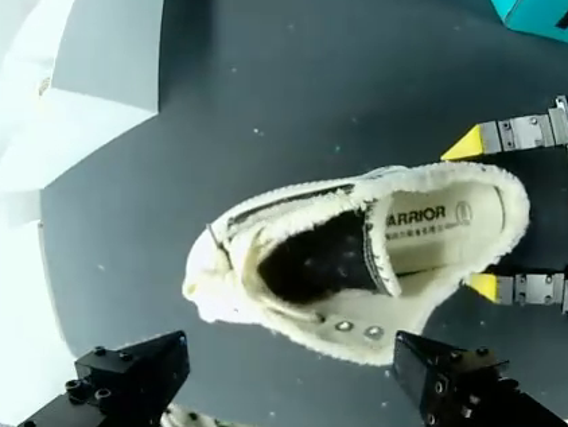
Comparing how far the spot at pixel (214,128) and the spot at pixel (361,337) are from the camera, the nearer is the spot at pixel (361,337).
Seen from the camera, the spot at pixel (325,407) lies at a depth of 9.2 in.
Of the spot at pixel (522,179) and the spot at pixel (202,147), nearest the camera position is the spot at pixel (522,179).
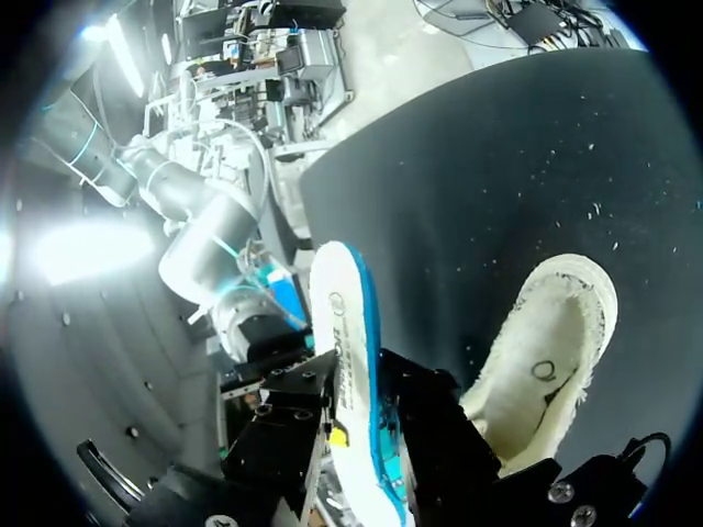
Comparing how far the spot at pixel (256,89) and the spot at pixel (289,94) are from the camera, the nearer is the spot at pixel (289,94).
Seen from the camera, the spot at pixel (269,145) lies at a depth of 38.3 in.
Of the spot at pixel (412,154) and the spot at pixel (389,361), nearest the camera position is the spot at pixel (389,361).
